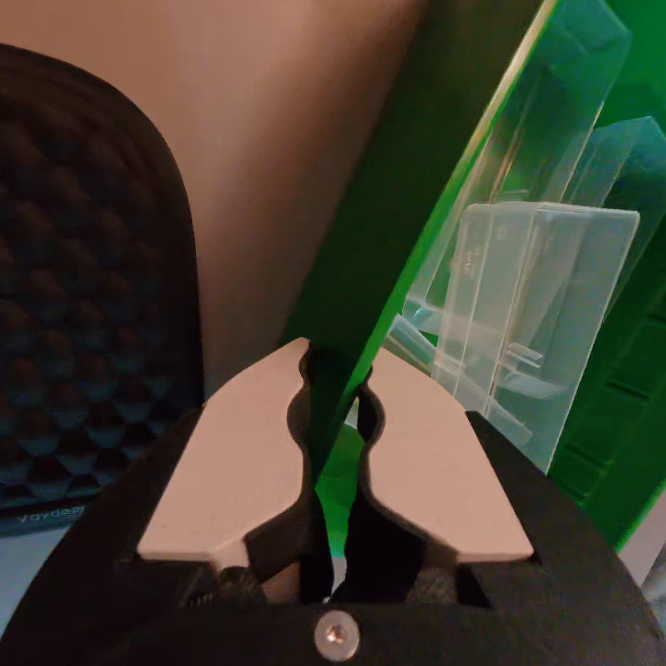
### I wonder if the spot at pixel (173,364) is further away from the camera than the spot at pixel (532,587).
Yes.

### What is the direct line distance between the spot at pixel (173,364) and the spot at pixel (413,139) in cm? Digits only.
12.8

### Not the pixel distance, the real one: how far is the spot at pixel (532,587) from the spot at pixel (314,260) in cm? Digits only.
16.5

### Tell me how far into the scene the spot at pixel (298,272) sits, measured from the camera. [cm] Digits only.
19.6

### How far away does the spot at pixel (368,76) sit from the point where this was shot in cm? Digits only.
18.4

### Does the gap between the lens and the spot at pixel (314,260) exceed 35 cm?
No.

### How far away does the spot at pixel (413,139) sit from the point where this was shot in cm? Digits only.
13.7

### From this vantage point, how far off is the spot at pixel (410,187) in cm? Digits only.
12.3

